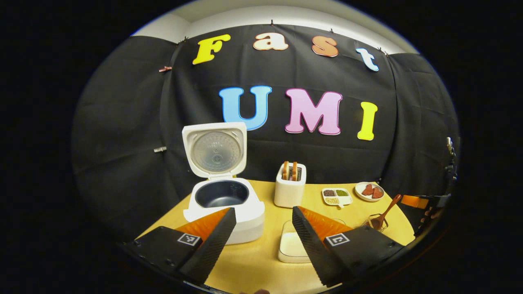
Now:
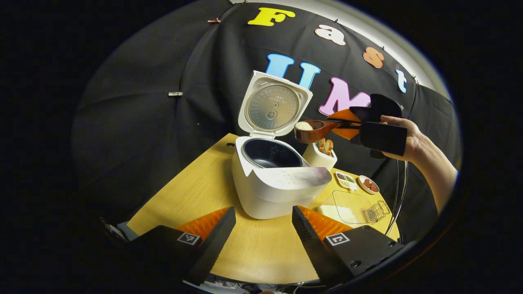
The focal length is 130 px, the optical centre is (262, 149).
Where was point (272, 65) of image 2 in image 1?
[226, 102]
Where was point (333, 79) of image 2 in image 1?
[288, 91]
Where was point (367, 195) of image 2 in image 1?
[366, 205]
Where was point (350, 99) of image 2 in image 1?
[315, 105]
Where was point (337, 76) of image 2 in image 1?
[291, 86]
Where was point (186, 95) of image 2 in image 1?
[170, 148]
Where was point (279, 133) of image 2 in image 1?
[235, 171]
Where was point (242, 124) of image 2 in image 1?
[197, 173]
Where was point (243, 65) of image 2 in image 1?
[203, 108]
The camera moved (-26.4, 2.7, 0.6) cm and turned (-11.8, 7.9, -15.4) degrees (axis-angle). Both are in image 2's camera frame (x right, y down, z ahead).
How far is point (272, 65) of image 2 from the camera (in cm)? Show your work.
In image 1: (226, 102)
Lens distortion: too large to triangulate
Depth by eye ≈ 61.7 cm
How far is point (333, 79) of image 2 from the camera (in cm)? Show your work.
In image 1: (288, 91)
Lens distortion: too large to triangulate
Depth by eye ≈ 60.7 cm
